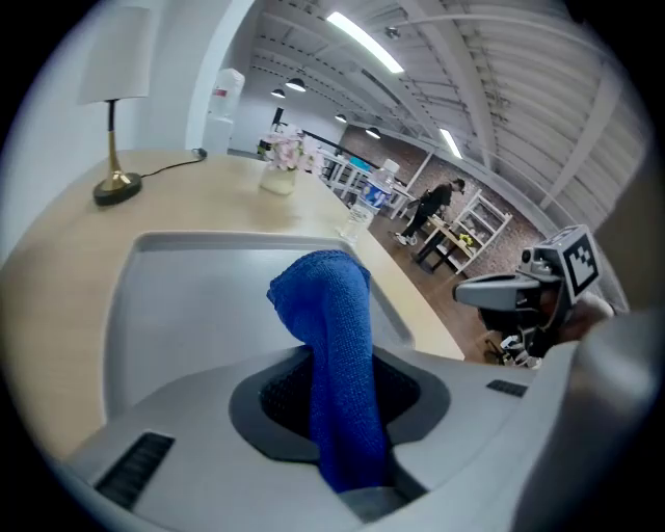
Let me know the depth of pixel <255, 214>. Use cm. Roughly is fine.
33 cm
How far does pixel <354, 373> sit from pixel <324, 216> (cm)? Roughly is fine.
46 cm
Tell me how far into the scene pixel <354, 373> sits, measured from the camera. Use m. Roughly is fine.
0.07 m
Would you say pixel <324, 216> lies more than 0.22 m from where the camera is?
yep
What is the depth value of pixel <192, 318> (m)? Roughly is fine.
0.13 m
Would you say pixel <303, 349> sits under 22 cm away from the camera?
yep
